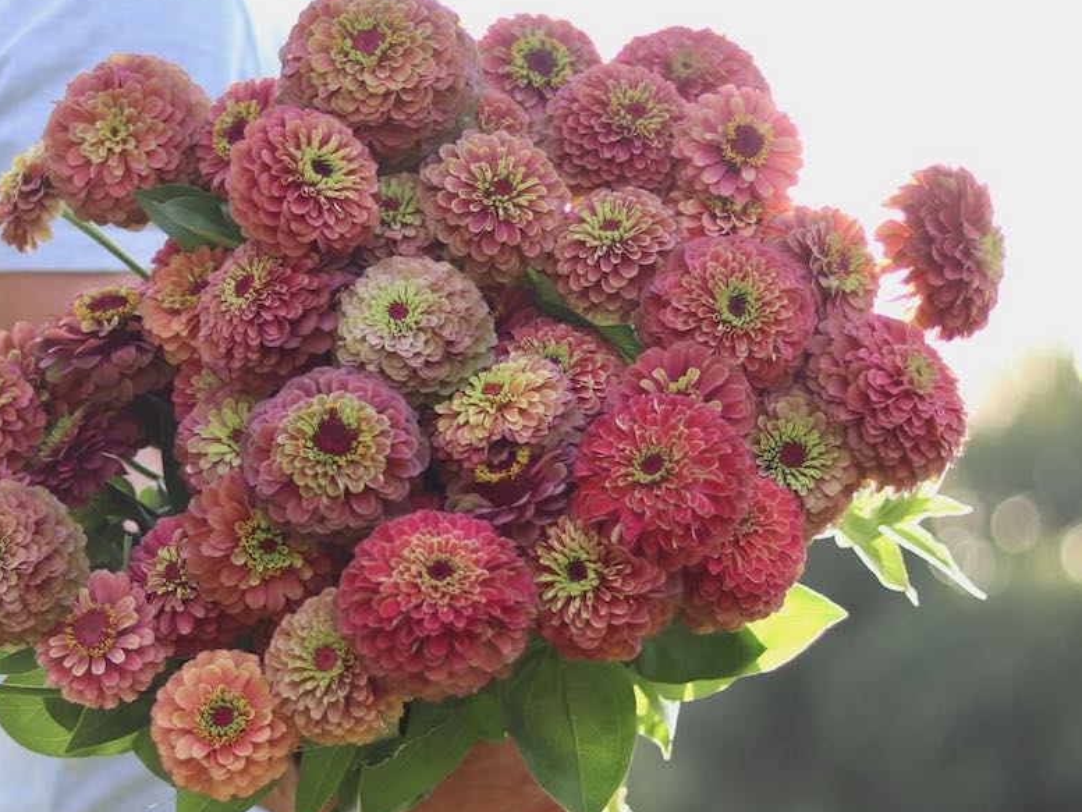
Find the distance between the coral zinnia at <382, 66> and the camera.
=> 124.8 centimetres
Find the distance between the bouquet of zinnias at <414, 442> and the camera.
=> 118.9 centimetres
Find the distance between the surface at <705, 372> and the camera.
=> 120.3 centimetres
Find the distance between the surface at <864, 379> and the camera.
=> 122.3 centimetres
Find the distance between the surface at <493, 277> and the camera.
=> 124.7 centimetres
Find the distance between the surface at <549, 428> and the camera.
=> 119.2 centimetres
